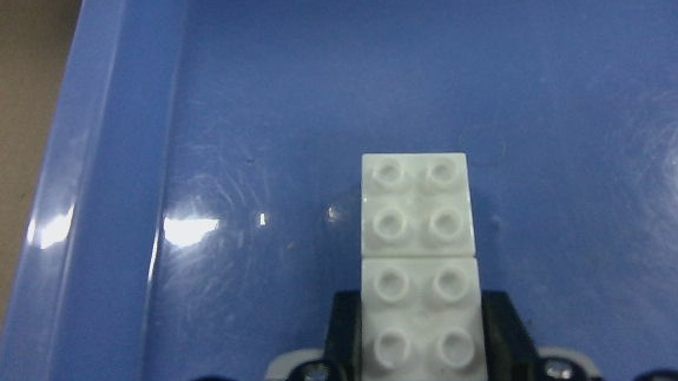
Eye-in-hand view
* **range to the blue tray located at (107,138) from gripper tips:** 11.0 cm
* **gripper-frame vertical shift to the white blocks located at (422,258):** 2.4 cm up
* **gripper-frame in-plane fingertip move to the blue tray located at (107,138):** 9.5 cm left / 5.5 cm up
